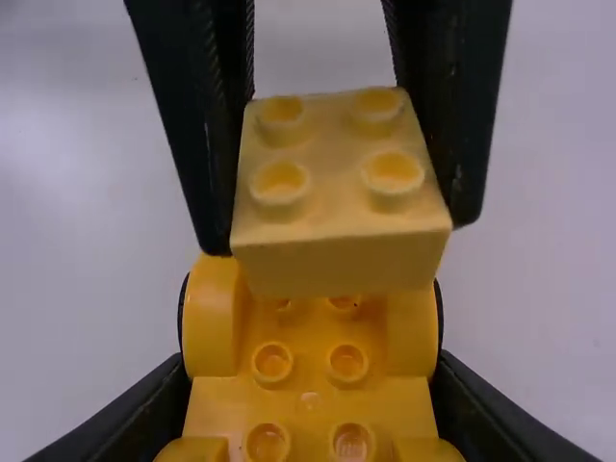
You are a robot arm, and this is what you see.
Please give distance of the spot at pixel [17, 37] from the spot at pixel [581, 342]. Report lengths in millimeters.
about 352 mm
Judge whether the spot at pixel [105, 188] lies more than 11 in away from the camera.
nope
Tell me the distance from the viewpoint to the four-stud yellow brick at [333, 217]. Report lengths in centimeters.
about 5.6 cm
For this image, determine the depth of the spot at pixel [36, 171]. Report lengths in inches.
about 6.3 in
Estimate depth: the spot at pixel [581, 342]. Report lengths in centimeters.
about 10.4 cm
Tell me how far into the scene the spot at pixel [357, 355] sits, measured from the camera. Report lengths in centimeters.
about 7.3 cm
